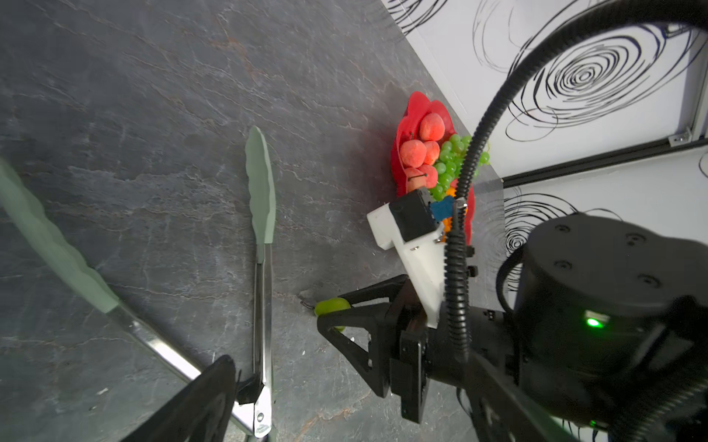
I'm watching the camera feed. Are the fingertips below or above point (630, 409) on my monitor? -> above
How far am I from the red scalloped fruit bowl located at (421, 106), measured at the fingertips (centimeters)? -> 40
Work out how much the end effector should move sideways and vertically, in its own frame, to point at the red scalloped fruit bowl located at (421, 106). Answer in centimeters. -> right 11, up 7
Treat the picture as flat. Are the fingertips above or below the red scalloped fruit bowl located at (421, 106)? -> below
